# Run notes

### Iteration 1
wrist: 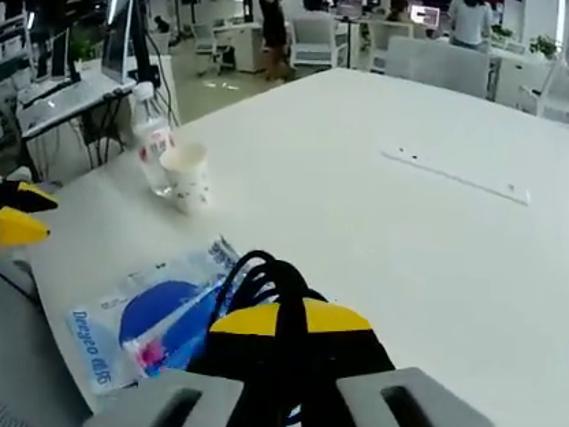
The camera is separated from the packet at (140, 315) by 0.26 m.

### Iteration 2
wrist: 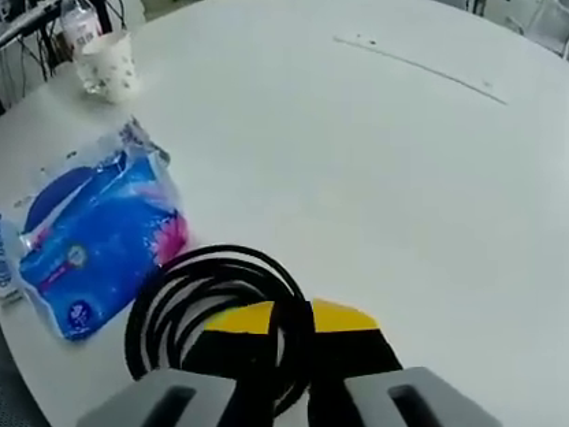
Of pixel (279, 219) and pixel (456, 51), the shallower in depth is pixel (279, 219).
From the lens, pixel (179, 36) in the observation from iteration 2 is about 0.44 m away.
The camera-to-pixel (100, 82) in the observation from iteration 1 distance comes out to 0.54 m.
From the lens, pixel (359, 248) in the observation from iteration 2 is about 0.20 m away.
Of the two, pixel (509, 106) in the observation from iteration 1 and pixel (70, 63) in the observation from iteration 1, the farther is pixel (509, 106) in the observation from iteration 1.
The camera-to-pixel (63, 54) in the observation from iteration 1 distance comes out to 0.91 m.
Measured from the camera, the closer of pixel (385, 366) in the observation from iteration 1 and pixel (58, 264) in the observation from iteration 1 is pixel (385, 366) in the observation from iteration 1.
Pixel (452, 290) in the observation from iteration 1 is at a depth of 0.28 m.
